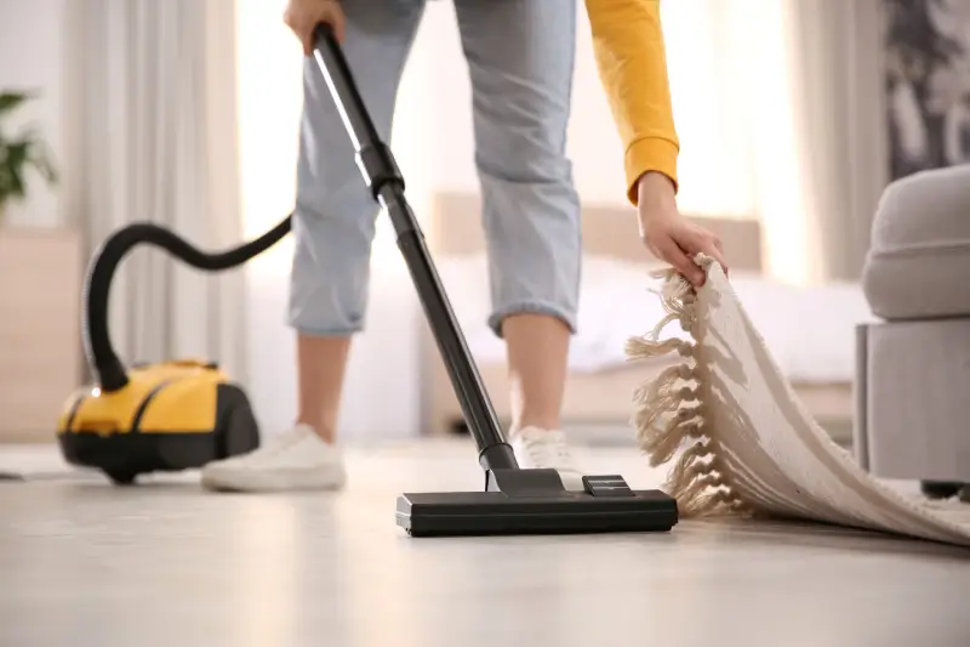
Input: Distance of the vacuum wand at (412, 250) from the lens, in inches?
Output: Close to 81.2 inches.
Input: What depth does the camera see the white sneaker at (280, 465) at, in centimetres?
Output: Approximately 245.3 centimetres.
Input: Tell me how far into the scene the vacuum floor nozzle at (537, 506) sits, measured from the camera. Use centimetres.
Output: I'd say 184.2 centimetres.
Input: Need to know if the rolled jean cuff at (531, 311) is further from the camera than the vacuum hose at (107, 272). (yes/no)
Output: no
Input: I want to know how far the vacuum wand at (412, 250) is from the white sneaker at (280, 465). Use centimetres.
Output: Somewhere around 50.9 centimetres.
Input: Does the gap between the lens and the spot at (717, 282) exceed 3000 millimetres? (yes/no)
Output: no
